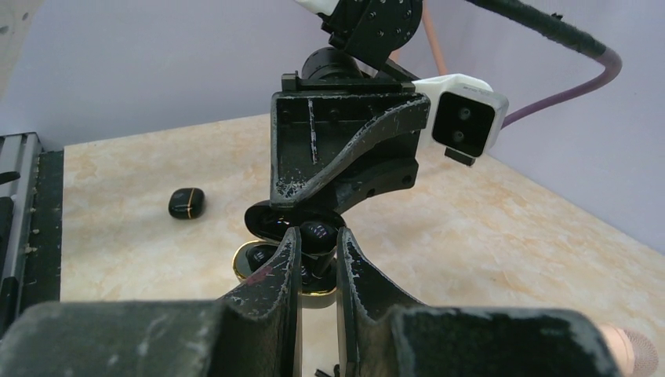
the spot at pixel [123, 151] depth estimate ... 57.6 cm.
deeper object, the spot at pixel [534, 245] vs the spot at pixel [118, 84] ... The spot at pixel [118, 84].
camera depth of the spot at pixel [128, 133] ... 67.7 cm.
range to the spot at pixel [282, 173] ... 17.5 cm.
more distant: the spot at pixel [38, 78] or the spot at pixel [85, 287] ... The spot at pixel [38, 78].
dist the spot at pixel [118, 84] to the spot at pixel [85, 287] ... 42.3 cm.
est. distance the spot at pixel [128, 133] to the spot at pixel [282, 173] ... 64.1 cm.
